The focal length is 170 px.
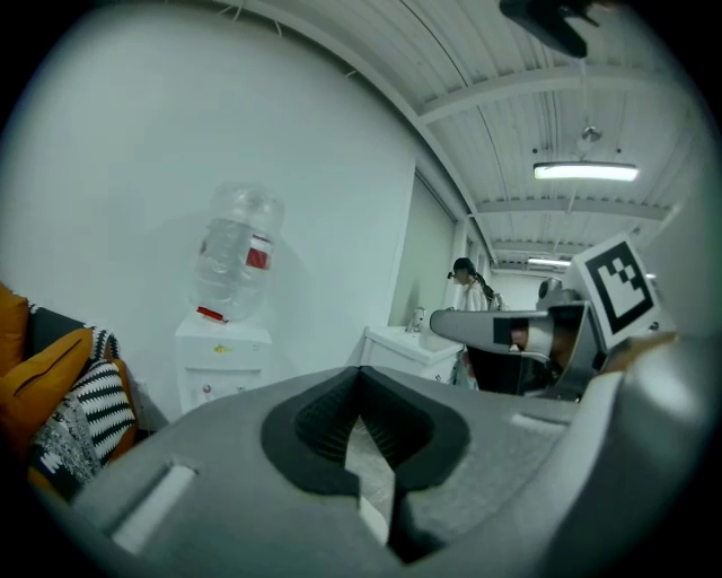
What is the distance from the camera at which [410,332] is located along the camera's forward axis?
4.779 ft

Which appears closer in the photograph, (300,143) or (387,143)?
(300,143)

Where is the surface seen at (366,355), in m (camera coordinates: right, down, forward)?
(0.041, 0.515, 1.196)

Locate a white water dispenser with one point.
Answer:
(227, 344)

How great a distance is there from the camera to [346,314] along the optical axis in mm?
1108

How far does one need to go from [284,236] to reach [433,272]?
2.005 metres

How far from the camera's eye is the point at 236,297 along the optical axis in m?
0.471

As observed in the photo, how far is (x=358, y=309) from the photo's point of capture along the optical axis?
1167mm

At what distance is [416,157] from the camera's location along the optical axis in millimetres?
1556

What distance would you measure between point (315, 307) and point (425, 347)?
0.754 metres

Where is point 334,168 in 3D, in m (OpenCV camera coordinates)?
(-0.162, -0.727, 0.934)

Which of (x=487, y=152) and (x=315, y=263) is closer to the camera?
(x=315, y=263)

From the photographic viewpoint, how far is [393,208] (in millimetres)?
1315

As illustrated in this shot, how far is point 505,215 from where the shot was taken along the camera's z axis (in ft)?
7.870

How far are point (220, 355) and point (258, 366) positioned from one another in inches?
5.12

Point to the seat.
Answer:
(52, 377)

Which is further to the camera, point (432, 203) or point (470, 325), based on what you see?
point (432, 203)

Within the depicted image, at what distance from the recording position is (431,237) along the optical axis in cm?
213.2

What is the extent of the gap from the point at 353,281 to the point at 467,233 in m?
3.081
